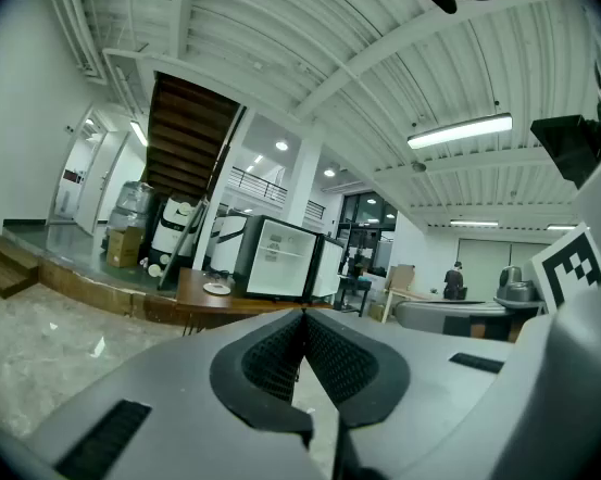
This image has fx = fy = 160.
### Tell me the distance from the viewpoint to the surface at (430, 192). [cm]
Somewhere near 396.2 centimeters.

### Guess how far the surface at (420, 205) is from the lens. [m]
About 4.987 meters from the camera.

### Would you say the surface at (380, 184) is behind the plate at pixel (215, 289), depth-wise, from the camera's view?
yes

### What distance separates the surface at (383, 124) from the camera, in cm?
Looks like 235.8 centimeters.

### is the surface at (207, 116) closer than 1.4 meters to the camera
no

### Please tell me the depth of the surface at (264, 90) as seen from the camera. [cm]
About 210.2 centimeters.

